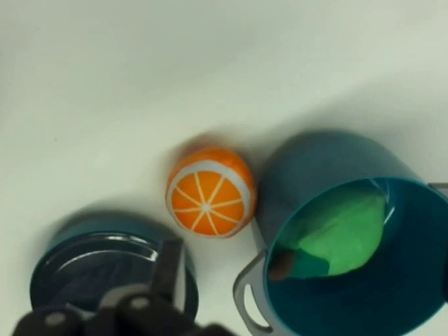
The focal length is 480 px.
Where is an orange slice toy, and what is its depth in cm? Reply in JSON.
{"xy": [210, 201], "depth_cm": 27.7}
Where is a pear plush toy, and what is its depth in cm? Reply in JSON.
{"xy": [348, 230], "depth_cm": 28.0}
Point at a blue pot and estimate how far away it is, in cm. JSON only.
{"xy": [328, 155], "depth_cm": 27.9}
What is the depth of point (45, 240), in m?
0.337
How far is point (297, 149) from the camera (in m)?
0.305
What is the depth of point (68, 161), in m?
0.312
